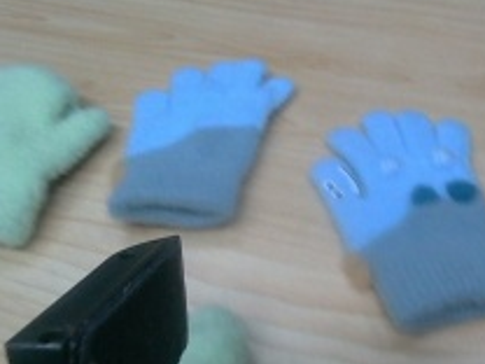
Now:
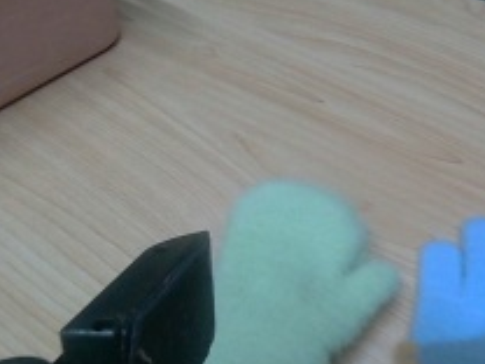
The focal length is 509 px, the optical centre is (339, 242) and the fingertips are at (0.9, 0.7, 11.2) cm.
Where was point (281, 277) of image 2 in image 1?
out of view
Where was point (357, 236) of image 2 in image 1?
[63, 91]
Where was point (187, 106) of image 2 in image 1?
out of view
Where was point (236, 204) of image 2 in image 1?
out of view
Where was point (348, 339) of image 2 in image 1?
[62, 165]
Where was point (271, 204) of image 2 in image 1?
out of view
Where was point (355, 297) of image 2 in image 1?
[65, 135]
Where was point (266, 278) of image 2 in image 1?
out of view
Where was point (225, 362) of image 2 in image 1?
out of view
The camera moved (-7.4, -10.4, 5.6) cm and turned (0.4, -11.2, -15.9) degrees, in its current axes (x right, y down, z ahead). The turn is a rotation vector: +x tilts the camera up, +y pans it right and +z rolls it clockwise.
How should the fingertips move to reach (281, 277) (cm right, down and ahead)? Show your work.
Match in image 1: out of view, so can't triangulate
Depth ~ 21.9 cm
Right of the camera = (x - centre x) * depth / focal length = (281 - 339) * 21.9 / 509 = -2.5 cm
Down from the camera = (y - centre y) * depth / focal length = (277 - 242) * 21.9 / 509 = 1.5 cm
From the fingertips = (right, down, depth) - fingertips = (-2.5, 1.5, 21.9) - (0.9, 0.7, 11.2) = (-3.4, 0.8, 10.7) cm
Would the fingertips close on that exact spot? no
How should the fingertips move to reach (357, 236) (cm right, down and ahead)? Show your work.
Match in image 1: (63, 91)
Lens distortion: small
Without the rotation = (63, 91) rotated by (-0.4, 11.2, 15.9) degrees = (226, 54)
Shift in y = 54 - 236 = -182 px
Pixels from centre = 54 - 242 = -188 px
Depth = (focal length * move down - pixels from centre * move ahead) / shift = (509 * (-10.4) - (-188) * 5.6) / (-182) = (-5293.6 - (-1052.8)) / (-182) = -4240.8 / (-182) = 23.3 cm
Right of the camera = (x - centre x) * depth / focal length = (357 - 339) * 23.3 / 509 = 0.8 cm
Down from the camera = (y - centre y) * depth / focal length = (236 - 242) * 23.3 / 509 = -0.3 cm
From the fingertips = (right, down, depth) - fingertips = (0.8, -0.3, 23.3) - (0.9, 0.7, 11.2) = (-0.1, -1.0, 12.1) cm
Would the fingertips close on that exact spot? no
